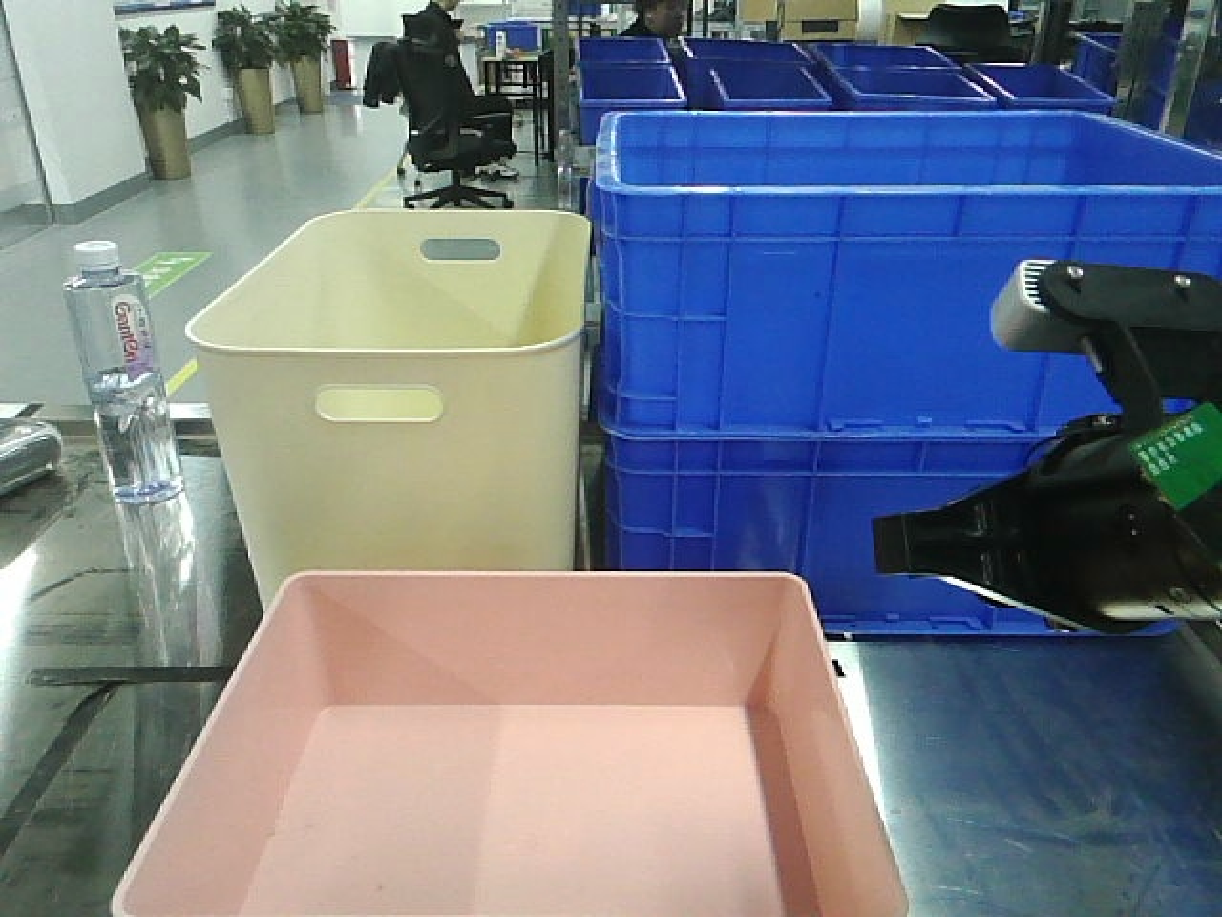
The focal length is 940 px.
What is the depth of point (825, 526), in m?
0.65
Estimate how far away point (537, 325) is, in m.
0.93
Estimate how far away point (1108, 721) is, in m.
0.61
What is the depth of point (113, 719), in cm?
61.6
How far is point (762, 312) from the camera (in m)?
0.58
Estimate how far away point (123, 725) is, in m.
0.61
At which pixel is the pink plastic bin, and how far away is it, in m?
(550, 744), 0.589 m
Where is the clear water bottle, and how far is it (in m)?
(105, 302), 0.809 m
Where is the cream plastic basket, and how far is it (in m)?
(382, 396), 0.947 m
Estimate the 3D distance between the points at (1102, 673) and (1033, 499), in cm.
40.4
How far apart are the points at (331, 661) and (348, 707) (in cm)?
3.4
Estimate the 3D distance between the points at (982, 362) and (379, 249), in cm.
56.2
